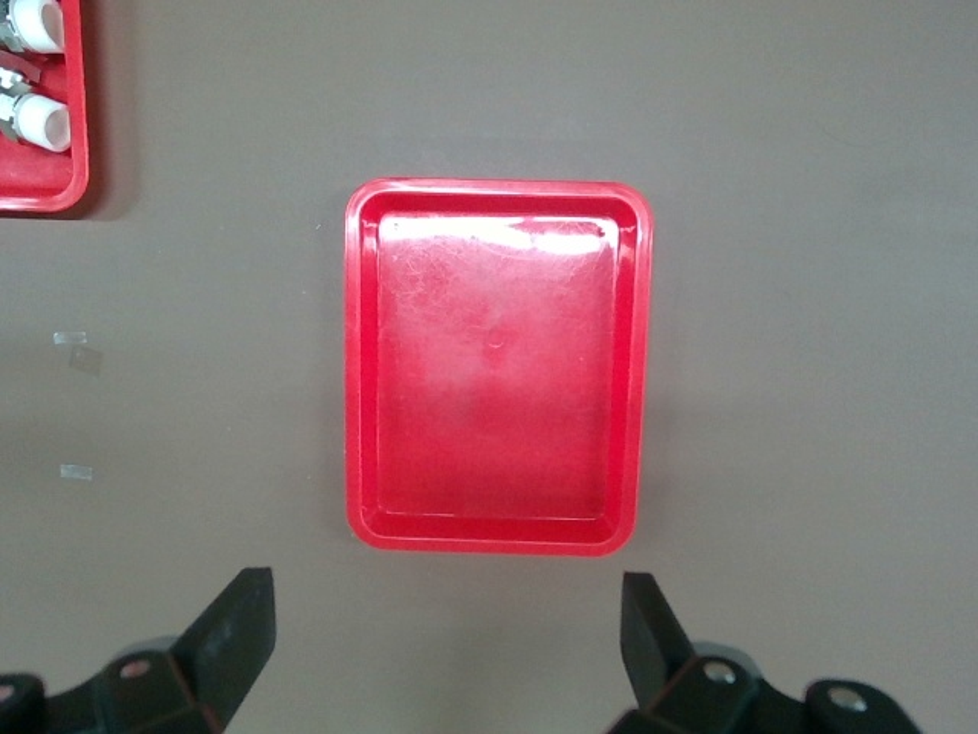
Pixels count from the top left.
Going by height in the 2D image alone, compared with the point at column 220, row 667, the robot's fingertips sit higher.
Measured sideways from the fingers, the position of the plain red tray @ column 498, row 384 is 2.0 cm right.
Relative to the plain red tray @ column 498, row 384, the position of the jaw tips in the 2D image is lower.
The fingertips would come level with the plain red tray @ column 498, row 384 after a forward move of 38.8 cm.
